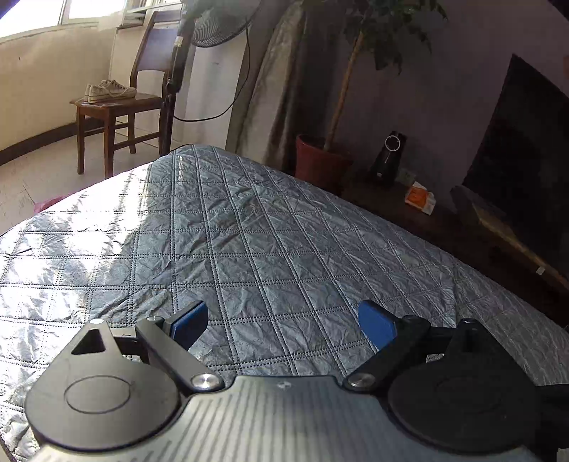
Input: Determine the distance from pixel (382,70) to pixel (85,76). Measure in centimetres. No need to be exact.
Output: 209
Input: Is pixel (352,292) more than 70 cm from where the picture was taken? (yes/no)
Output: no
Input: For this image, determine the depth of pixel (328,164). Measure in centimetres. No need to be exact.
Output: 97
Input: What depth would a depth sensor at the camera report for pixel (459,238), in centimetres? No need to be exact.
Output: 91
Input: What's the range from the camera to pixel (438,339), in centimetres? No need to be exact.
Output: 8
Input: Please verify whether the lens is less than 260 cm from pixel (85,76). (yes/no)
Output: yes
